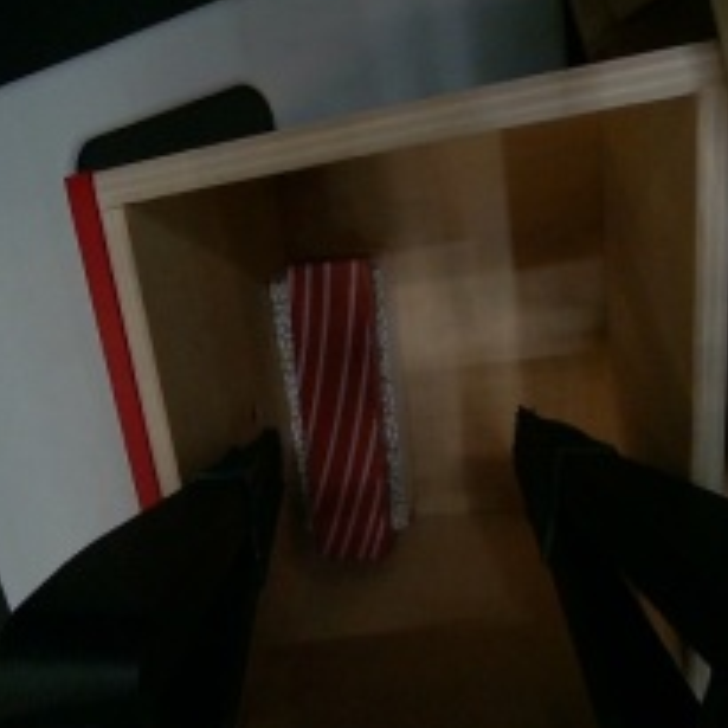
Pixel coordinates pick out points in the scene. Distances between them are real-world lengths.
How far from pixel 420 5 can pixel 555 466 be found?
12.7 centimetres

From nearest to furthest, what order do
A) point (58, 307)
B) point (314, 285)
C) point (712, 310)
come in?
1. point (712, 310)
2. point (314, 285)
3. point (58, 307)

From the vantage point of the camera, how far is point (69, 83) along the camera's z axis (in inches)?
8.39

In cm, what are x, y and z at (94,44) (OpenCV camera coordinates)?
(-10.0, -8.9, 20.8)

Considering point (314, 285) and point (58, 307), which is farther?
point (58, 307)

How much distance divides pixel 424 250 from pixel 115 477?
15.5cm

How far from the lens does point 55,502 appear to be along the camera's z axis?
0.834 feet

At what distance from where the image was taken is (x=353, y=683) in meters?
0.154

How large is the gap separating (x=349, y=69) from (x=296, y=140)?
95mm

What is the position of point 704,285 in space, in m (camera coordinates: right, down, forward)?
(0.061, -0.010, 0.098)

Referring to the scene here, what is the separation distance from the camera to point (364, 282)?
171 millimetres

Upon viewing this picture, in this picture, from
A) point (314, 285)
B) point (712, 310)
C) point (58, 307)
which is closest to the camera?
point (712, 310)

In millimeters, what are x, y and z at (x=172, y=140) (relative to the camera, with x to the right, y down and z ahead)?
(-71, -62, 209)

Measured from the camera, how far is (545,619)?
0.163 metres

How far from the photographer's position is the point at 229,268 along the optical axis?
159 mm

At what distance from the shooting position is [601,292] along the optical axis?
188 mm

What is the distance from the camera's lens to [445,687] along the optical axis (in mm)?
149

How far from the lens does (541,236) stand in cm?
18.9

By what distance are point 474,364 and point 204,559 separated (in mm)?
131

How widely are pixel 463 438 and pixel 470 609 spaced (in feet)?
0.169

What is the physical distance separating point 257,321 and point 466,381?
0.078 m
